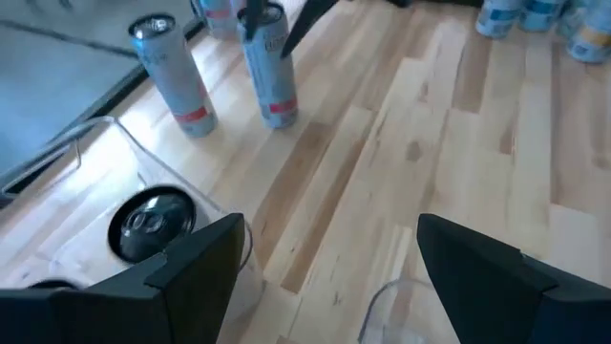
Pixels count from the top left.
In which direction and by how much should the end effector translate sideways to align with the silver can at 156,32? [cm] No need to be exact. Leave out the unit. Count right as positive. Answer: -18
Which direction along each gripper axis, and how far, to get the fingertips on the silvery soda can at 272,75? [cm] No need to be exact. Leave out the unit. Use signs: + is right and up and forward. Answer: (-5, 4, 30)
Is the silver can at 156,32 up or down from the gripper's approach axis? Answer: up
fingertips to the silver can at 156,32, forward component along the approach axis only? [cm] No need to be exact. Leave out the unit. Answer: 28
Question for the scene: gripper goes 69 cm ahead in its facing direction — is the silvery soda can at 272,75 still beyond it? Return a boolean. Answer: false
